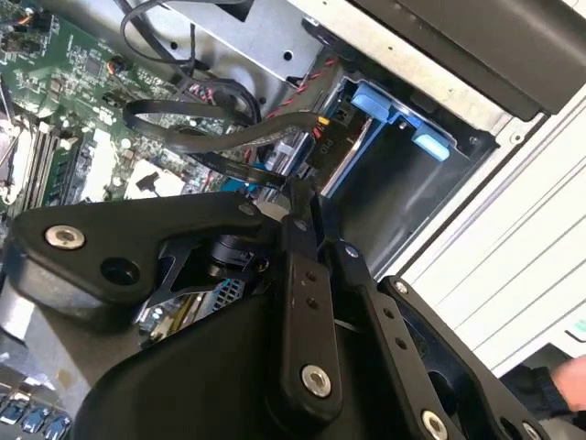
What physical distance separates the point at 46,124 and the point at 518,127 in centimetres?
33.8

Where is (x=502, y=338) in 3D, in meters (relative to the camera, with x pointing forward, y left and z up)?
(0.400, -0.234, -0.134)

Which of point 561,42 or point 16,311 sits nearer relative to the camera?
point 16,311

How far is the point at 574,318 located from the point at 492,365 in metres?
0.101

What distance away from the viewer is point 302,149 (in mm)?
175

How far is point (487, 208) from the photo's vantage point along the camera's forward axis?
13.12 inches

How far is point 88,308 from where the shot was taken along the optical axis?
6.5 centimetres

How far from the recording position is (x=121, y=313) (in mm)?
67

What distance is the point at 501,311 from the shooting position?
1.255 feet

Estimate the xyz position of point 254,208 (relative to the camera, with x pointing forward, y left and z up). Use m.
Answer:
(0.116, 0.012, 0.003)

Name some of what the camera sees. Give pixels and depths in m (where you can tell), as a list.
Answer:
- black connector [331, 128]: 0.166 m
- flat black disk wire [230, 137]

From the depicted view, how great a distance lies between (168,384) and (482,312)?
40.2 centimetres

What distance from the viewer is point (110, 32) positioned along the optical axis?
288 mm

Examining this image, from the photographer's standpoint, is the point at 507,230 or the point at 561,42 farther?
the point at 507,230

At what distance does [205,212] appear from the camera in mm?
100

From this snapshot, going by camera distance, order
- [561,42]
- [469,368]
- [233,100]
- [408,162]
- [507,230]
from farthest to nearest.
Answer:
[507,230]
[233,100]
[408,162]
[561,42]
[469,368]

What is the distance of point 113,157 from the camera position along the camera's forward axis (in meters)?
0.325
